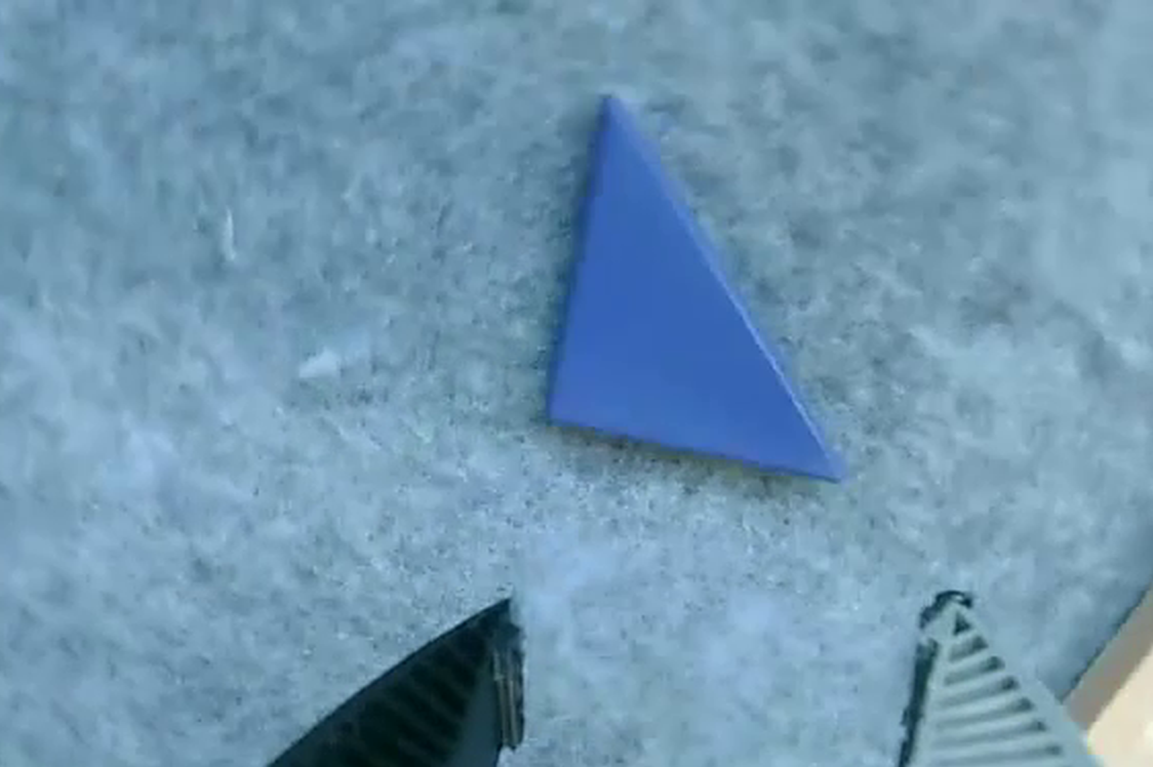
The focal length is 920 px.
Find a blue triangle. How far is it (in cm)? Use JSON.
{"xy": [667, 341], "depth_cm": 13.5}
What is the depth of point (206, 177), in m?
0.134
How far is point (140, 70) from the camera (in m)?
0.129
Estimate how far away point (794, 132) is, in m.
0.131
